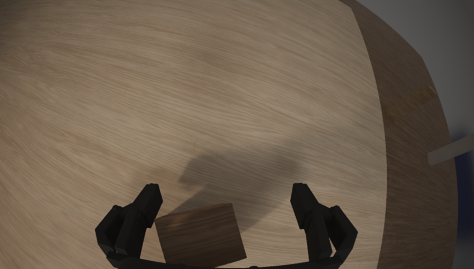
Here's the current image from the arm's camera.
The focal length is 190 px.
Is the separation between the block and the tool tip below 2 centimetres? no
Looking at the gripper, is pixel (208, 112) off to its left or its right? left
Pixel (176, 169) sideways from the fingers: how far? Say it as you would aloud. five centimetres left
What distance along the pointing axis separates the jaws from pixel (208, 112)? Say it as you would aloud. nine centimetres
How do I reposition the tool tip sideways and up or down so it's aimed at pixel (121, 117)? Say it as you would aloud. twelve centimetres left; five centimetres up
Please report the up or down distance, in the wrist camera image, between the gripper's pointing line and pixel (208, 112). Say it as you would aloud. four centimetres up
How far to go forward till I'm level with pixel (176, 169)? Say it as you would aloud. four centimetres
